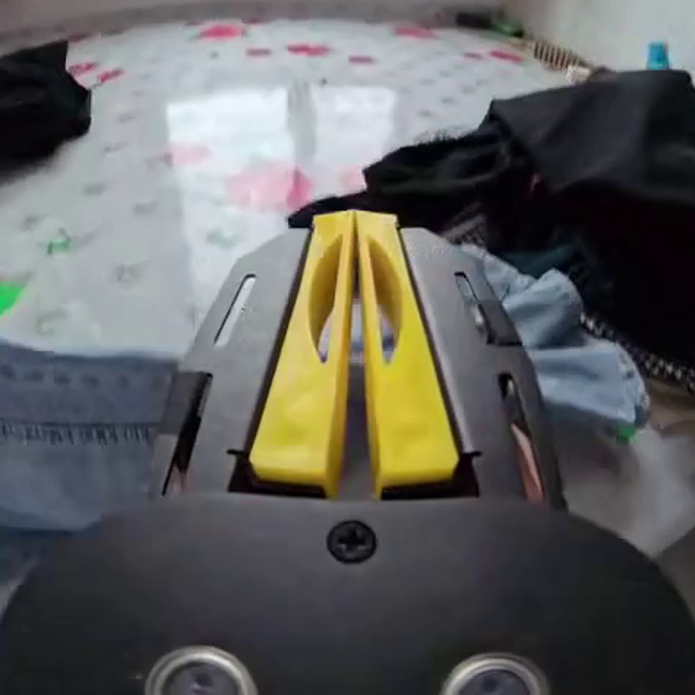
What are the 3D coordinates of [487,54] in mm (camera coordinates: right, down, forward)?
(518, -995, 1145)

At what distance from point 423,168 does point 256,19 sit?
123.0 cm

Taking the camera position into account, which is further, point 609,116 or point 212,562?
point 609,116

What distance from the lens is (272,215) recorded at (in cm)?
53.7

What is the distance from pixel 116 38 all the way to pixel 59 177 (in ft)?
3.11

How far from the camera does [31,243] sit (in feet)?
1.51

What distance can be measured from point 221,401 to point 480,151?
553 millimetres

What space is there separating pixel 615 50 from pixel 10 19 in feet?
8.03

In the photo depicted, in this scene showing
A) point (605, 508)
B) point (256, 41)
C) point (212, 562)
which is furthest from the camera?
point (256, 41)

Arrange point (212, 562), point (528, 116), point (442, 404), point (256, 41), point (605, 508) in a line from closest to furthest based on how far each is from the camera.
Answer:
point (212, 562)
point (442, 404)
point (605, 508)
point (528, 116)
point (256, 41)

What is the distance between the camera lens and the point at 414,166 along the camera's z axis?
0.56 metres

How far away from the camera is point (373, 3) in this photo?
1.34 meters

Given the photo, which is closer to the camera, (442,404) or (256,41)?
(442,404)

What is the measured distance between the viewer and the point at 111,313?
0.42 metres

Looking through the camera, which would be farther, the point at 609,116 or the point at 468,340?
the point at 609,116

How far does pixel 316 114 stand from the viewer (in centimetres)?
73.1

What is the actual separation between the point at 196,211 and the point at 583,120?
1.739 feet

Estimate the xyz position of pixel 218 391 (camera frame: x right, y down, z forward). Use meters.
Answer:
(-0.024, 0.009, 0.076)

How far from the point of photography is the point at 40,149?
0.55 m

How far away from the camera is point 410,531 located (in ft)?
0.18

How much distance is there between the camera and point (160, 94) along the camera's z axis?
0.75 m

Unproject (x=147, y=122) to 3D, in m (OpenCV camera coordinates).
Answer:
(-0.406, -0.424, 0.670)

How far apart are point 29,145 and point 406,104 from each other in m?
0.79
